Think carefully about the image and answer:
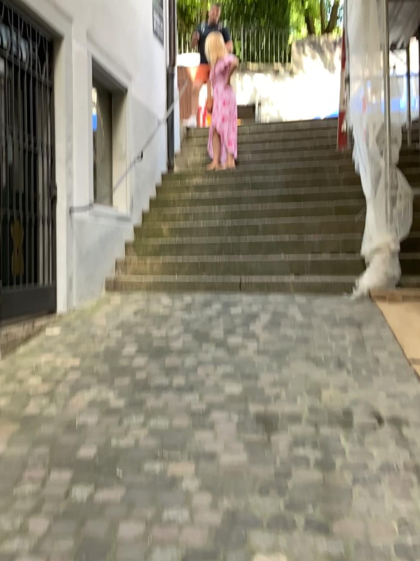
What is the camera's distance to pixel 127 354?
13.0ft

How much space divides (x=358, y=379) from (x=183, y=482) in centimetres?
131

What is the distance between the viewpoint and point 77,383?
137 inches

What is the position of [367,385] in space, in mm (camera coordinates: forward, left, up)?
(3267, -758, -505)

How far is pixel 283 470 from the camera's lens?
8.01 ft

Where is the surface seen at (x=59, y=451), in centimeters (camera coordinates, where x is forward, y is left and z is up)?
(265, 60, -67)

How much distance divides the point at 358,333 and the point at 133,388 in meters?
1.57

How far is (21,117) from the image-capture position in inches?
170

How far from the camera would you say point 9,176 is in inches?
166

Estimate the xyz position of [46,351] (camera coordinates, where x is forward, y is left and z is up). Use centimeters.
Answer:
(410, 101, -44)

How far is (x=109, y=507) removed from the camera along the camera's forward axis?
2.22m

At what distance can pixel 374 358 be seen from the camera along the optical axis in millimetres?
3696

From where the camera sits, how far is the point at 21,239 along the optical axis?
14.5 feet

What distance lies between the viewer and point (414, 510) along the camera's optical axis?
2.15 meters
